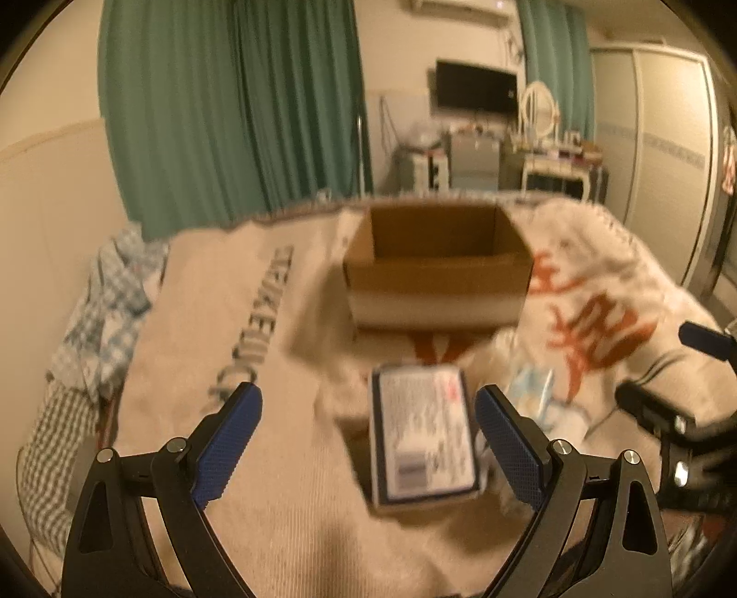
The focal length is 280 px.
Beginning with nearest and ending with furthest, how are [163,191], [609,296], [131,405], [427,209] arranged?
[131,405]
[609,296]
[427,209]
[163,191]

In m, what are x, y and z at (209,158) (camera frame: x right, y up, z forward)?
(-0.846, 0.814, 1.211)

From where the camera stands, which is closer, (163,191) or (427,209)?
(427,209)

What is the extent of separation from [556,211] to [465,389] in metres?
0.518

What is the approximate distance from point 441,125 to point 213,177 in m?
1.631

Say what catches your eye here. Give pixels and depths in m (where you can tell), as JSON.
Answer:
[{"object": "bed blanket", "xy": [258, 465], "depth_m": 0.194}, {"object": "checked shirt", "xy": [106, 304]}, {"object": "dressing table", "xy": [553, 166], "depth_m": 1.645}, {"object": "flat labelled packet", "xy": [426, 442], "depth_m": 0.191}]

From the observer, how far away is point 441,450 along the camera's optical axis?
0.187 metres

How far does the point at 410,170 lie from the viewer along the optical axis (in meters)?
1.786

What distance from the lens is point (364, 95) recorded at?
1.727 metres

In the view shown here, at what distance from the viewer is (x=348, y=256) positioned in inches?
12.62

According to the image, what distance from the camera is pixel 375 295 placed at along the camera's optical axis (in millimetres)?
320

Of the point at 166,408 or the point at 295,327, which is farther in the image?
the point at 295,327

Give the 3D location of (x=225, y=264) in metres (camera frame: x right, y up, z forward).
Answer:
(-0.244, 0.078, 0.449)

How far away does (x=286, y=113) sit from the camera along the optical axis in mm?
1772

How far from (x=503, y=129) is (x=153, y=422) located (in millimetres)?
2666

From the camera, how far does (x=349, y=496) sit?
0.594 feet

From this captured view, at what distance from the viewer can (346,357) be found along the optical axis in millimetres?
347

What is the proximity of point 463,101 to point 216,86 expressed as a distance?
178.2cm
